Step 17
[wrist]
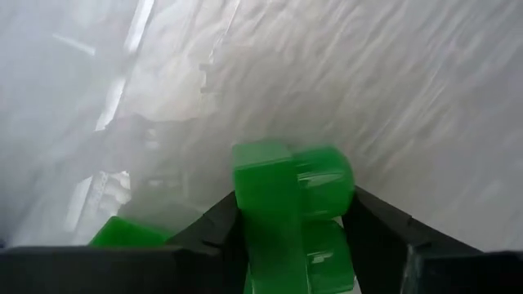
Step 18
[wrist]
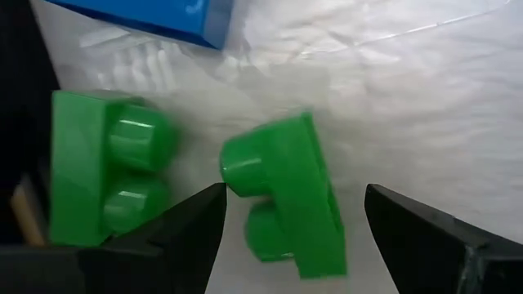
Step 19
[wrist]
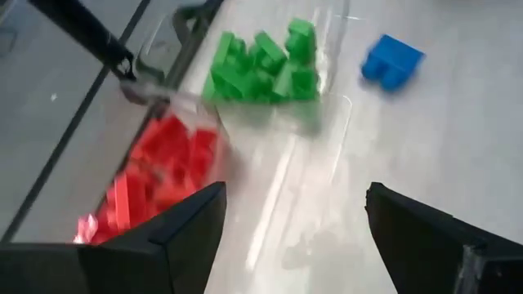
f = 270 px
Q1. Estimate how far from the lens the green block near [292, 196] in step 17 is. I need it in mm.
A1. The green block near [292, 196] in step 17 sits about 79 millimeters away.

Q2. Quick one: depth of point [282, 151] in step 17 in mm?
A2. Around 87 millimeters.

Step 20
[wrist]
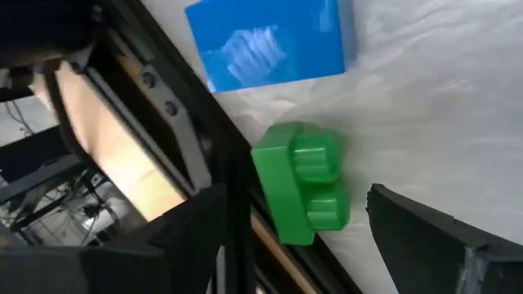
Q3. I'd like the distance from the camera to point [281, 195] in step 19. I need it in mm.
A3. I'd say 352 millimeters.

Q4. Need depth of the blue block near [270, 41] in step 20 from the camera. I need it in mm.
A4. Somewhere near 98 millimeters.

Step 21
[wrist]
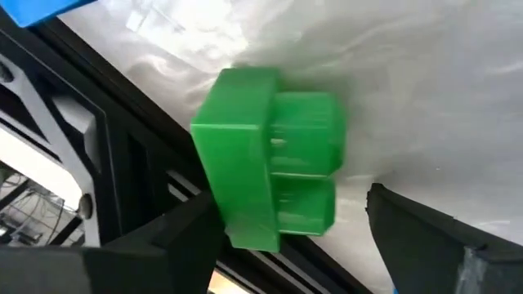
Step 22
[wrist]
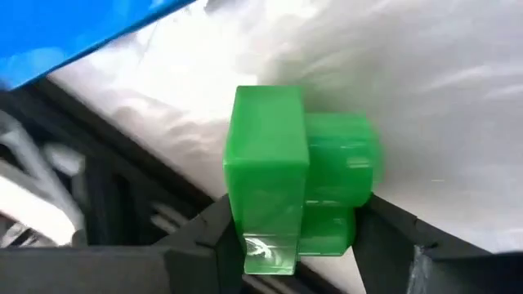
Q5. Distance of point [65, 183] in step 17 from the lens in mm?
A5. The camera is 103 millimeters from point [65, 183] in step 17.

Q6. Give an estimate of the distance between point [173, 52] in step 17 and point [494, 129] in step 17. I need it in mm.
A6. Roughly 141 millimeters.

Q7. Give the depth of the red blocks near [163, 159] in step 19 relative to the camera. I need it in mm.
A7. Looks like 360 millimeters.

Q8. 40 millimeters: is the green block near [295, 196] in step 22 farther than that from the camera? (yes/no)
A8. Yes

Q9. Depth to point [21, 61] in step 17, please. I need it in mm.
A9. The camera is 90 millimeters from point [21, 61] in step 17.

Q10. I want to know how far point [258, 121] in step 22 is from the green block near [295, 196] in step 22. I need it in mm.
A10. 21 millimeters or so.

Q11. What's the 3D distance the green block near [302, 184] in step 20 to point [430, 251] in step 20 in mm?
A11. roughly 73 millimeters

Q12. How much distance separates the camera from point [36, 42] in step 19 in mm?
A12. Depth: 1728 millimeters.

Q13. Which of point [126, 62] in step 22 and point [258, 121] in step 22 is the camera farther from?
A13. It's point [126, 62] in step 22.

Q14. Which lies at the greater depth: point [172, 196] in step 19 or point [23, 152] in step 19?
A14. It would be point [23, 152] in step 19.

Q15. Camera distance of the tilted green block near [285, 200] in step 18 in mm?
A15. Somewhere near 100 millimeters.

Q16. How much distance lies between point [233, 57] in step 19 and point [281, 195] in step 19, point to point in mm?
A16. Roughly 211 millimeters.

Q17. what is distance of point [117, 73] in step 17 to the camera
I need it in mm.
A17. Looks like 95 millimeters.

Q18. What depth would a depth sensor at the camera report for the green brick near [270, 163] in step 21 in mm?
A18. Somewhere near 76 millimeters.

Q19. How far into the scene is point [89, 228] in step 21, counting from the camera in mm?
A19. Maybe 93 millimeters.

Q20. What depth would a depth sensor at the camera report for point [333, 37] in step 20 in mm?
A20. Approximately 89 millimeters.

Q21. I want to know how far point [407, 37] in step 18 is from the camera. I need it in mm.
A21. The camera is 114 millimeters from point [407, 37] in step 18.

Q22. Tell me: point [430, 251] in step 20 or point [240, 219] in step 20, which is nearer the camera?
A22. point [430, 251] in step 20

